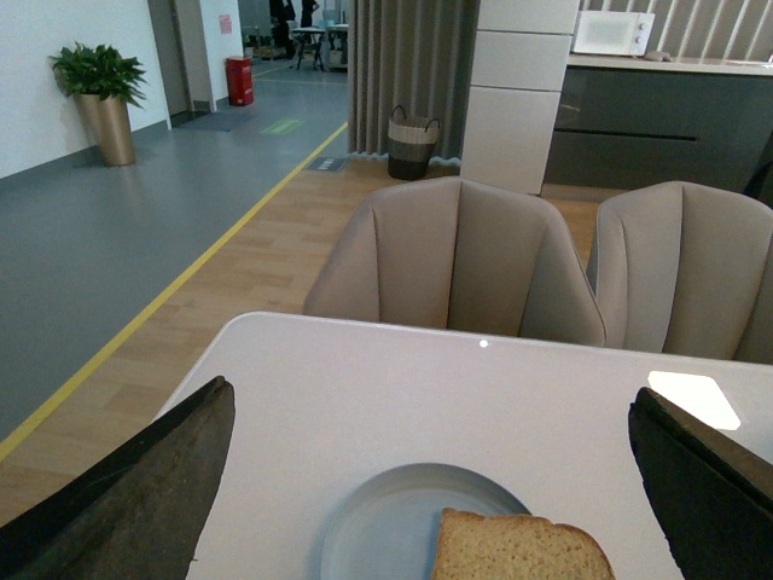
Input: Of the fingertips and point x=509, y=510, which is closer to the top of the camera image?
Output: the fingertips
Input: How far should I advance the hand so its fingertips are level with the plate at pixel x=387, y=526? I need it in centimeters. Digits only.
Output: 19.7
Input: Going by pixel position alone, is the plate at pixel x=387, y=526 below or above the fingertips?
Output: below
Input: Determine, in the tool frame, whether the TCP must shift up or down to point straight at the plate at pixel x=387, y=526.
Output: down
